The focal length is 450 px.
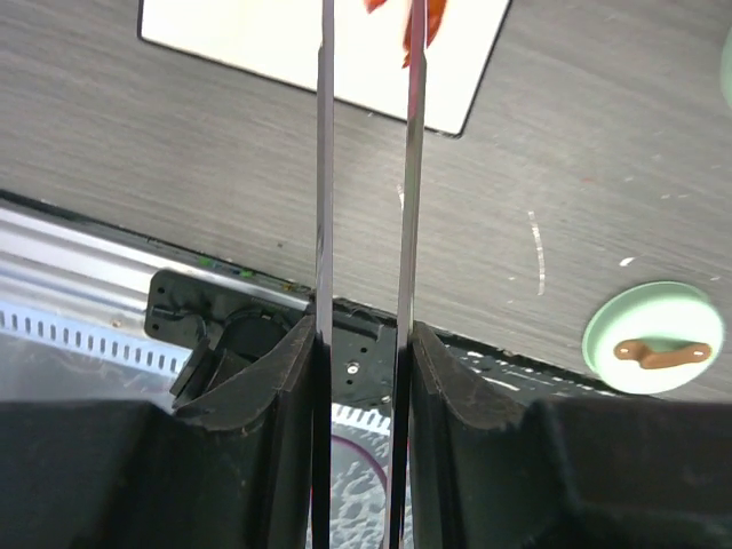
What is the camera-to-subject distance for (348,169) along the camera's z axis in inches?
13.08

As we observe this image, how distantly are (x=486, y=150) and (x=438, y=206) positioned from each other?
5.3 centimetres

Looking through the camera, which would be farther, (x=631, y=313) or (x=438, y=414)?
(x=631, y=313)

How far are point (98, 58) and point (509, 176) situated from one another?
29.7 cm

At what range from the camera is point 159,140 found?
0.32 m

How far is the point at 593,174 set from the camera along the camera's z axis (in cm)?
33.1

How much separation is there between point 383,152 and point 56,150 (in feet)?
0.80

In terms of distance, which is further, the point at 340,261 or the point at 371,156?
the point at 340,261

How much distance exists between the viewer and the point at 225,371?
27.7cm

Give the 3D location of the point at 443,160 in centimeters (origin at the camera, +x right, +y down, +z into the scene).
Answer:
(5.6, -8.5, 32.8)

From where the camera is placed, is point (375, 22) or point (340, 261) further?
point (340, 261)

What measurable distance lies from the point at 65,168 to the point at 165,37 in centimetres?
13.9

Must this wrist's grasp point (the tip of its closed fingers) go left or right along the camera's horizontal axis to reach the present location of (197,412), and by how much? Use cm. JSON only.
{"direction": "left", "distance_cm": 2.4}

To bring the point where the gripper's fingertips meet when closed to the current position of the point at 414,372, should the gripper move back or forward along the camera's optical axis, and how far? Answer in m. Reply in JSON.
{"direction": "back", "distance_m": 0.053}

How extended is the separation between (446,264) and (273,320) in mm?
152

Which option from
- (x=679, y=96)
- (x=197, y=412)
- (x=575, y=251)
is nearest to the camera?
(x=197, y=412)

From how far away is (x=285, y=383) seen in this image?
0.09 metres

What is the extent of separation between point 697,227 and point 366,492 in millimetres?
416

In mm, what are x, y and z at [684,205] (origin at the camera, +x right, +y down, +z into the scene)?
(244, -55, 341)

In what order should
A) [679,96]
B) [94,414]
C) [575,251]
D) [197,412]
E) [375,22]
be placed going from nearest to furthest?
[94,414]
[197,412]
[375,22]
[679,96]
[575,251]

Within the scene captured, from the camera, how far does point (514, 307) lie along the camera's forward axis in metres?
0.39

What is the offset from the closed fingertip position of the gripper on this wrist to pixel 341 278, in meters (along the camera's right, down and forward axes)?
(-0.019, -0.015, 0.228)

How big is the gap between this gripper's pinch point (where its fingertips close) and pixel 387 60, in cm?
20.2

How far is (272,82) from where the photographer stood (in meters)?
0.30

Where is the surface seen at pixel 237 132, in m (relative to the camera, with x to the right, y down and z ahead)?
(-0.093, -0.104, 0.320)

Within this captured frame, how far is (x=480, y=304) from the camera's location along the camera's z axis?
1.271ft

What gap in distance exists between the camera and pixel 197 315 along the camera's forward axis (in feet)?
1.27
